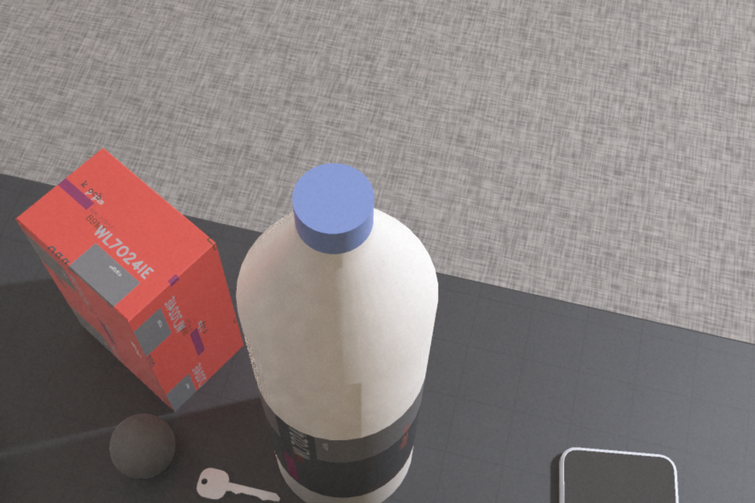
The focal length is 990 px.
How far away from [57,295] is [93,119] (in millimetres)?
1270

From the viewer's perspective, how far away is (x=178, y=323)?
0.565m

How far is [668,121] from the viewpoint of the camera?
74.80 inches

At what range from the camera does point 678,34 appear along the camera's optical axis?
6.557ft

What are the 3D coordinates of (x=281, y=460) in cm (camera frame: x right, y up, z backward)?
(-5.6, -12.2, -58.0)

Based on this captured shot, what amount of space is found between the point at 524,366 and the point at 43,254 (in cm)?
31.5

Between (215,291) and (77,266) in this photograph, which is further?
(215,291)

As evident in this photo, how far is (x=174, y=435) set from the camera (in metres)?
0.639

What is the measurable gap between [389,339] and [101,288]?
0.192m

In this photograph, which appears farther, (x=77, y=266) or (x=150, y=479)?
(x=150, y=479)

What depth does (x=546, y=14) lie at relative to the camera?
2018mm

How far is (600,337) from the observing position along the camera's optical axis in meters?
0.676

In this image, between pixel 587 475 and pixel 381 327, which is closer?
pixel 381 327

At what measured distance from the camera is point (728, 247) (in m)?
1.775

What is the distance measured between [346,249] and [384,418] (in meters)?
0.130

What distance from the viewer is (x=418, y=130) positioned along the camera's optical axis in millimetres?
1881

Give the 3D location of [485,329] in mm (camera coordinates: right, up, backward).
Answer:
(74, -53, -677)

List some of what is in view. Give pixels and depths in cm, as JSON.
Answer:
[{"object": "ball", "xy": [142, 446], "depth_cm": 59.6}, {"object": "bottle", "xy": [339, 338], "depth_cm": 39.7}]
